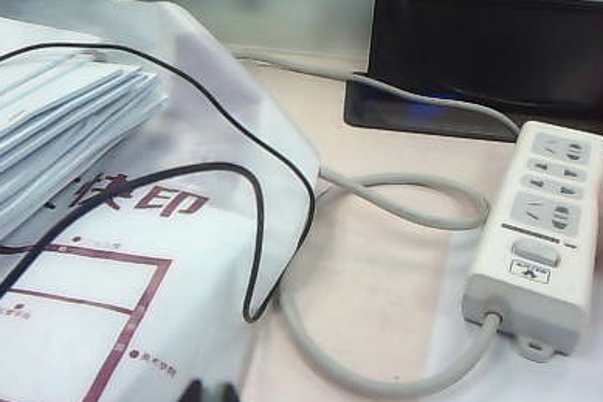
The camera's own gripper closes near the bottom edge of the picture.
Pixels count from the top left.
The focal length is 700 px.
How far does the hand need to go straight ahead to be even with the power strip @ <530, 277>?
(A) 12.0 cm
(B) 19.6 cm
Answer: (B)
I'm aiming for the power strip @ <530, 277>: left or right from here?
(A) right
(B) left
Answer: (A)
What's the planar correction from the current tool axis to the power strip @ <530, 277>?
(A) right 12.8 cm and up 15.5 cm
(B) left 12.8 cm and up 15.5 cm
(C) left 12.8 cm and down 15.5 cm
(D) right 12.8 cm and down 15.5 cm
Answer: (D)
